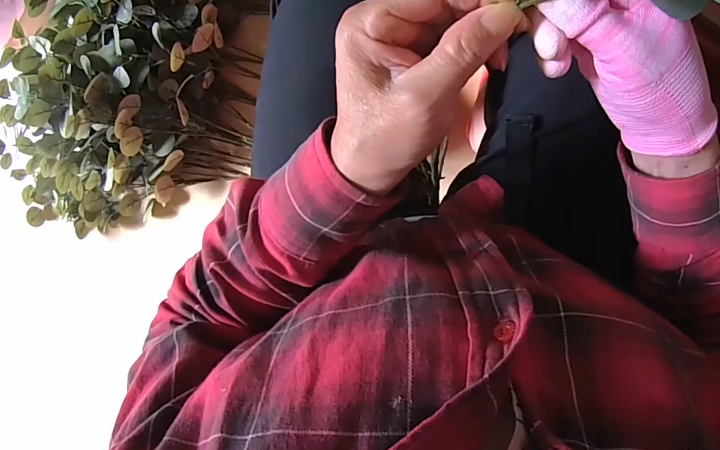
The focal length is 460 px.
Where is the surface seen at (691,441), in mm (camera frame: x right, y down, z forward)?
(143, 98, 144)

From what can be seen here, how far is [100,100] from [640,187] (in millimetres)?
749

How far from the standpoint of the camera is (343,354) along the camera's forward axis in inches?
7.43

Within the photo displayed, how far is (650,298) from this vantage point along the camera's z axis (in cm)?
27.5

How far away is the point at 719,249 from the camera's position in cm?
21.8

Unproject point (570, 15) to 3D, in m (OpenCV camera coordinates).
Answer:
(0.087, -0.093, 0.166)

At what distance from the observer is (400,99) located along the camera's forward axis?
19.1cm

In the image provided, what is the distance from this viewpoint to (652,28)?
153 millimetres

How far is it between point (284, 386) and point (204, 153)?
28.18 inches

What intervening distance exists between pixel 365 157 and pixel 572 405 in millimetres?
148

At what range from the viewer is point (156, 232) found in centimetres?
87.1

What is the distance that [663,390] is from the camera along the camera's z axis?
16.2 centimetres

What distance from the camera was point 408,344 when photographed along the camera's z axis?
0.187 metres

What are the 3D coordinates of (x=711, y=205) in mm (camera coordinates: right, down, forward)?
(195, -14, 199)

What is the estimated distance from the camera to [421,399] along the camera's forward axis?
16.9cm

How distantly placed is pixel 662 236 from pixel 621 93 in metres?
0.116
